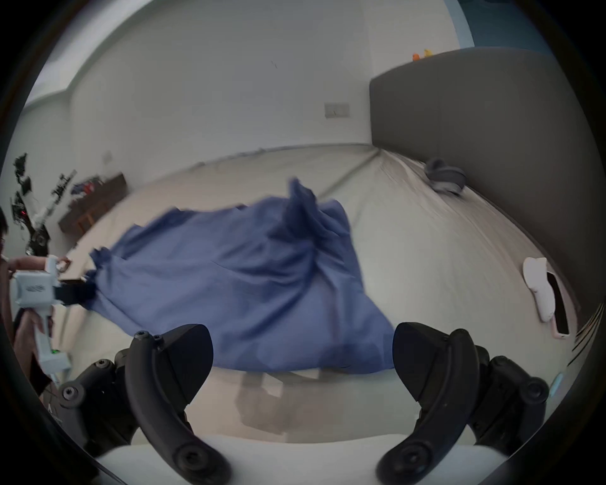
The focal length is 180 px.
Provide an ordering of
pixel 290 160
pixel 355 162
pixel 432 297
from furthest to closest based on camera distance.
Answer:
pixel 290 160 → pixel 355 162 → pixel 432 297

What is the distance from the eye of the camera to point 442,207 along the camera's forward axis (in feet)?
1.099

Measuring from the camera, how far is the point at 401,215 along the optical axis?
12.73 inches

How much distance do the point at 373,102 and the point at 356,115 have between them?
6.37 inches

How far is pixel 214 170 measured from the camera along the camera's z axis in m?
0.848

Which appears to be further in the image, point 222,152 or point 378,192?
point 222,152

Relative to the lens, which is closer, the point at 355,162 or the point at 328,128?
the point at 355,162

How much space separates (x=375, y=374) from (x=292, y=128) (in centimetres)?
133.4

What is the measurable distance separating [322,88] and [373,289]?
4.297ft

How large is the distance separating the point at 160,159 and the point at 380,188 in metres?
1.637

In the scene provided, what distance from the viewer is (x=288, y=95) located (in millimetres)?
937

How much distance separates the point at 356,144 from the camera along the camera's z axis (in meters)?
1.112

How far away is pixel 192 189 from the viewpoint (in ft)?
2.055

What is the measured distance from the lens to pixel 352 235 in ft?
0.945

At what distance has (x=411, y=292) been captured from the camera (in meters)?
0.190

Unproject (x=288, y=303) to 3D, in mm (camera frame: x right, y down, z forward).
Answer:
(-17, 74, 212)

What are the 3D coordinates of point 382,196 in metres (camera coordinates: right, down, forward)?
(0.190, -0.110, 0.394)

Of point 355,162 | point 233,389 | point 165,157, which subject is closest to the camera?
point 233,389

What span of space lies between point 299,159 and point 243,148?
63.8 cm

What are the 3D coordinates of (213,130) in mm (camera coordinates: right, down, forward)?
(-650, -813, 1031)

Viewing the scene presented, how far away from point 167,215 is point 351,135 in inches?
49.47

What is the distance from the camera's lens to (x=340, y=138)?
1143mm

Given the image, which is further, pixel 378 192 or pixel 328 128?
pixel 328 128
